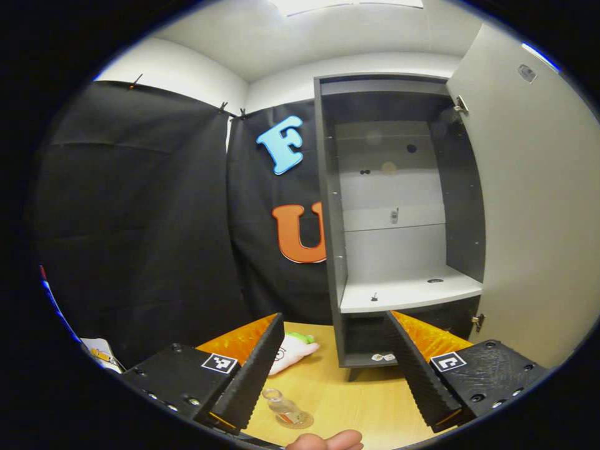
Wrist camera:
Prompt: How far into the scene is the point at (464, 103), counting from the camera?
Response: Depth: 0.238 m.

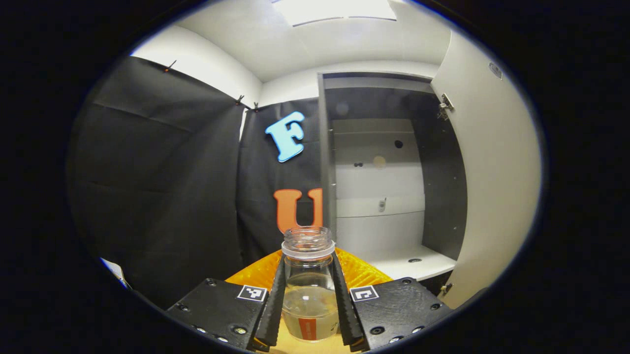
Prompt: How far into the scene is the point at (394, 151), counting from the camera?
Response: Depth: 0.528 m.

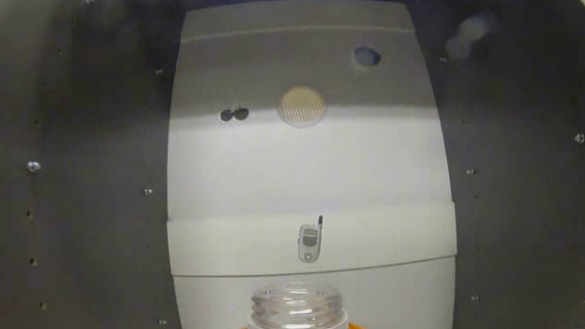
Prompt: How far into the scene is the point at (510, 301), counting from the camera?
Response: Depth: 0.179 m.

